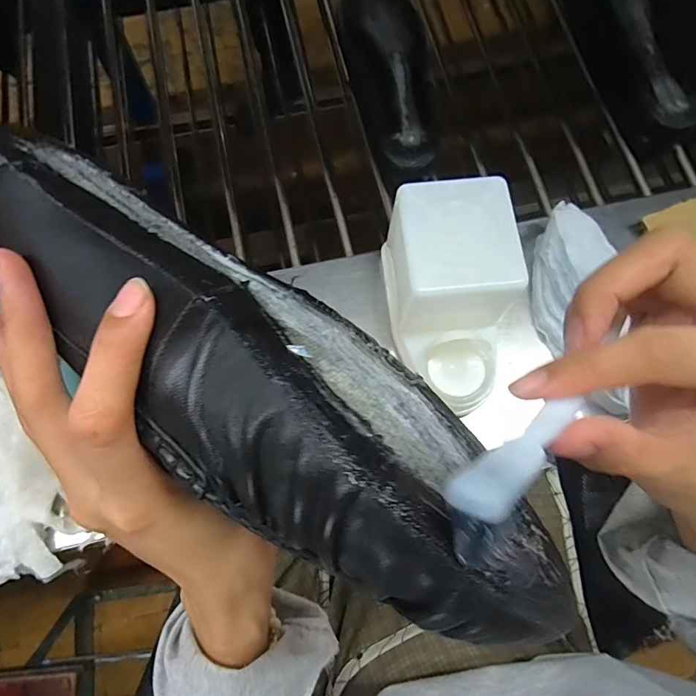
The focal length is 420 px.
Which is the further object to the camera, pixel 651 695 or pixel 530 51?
pixel 530 51

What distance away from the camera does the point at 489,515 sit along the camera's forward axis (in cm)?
9.5

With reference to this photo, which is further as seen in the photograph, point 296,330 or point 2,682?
point 2,682

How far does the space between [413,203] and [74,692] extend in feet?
2.369

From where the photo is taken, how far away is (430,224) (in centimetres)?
37.1

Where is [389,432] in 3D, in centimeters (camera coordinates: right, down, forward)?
(1.2, 2.6, 12.6)

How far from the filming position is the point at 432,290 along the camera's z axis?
35.6 cm

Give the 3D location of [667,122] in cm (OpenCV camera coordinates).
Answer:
(37.7, -26.2, 54.6)

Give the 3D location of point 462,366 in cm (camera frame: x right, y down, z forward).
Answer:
(11.1, 2.0, 41.7)

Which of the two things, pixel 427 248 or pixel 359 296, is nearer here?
pixel 427 248

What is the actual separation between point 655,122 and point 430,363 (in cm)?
43.2

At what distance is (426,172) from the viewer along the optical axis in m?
0.550

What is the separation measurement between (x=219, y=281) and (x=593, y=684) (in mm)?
321

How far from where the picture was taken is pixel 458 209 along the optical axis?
37.6 cm

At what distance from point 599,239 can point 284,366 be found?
43.1 cm

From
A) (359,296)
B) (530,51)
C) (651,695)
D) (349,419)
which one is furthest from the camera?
(530,51)

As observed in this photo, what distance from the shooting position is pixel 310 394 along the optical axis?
11.6cm

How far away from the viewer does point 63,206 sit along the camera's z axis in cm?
15.2

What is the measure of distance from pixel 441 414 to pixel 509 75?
0.978 m

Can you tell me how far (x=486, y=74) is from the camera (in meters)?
0.926

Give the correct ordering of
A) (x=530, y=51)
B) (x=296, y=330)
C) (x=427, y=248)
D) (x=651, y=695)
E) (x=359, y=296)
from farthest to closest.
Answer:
(x=530, y=51) > (x=359, y=296) > (x=427, y=248) > (x=651, y=695) > (x=296, y=330)

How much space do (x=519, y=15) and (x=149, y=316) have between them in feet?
3.222

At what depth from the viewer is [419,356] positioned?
400mm
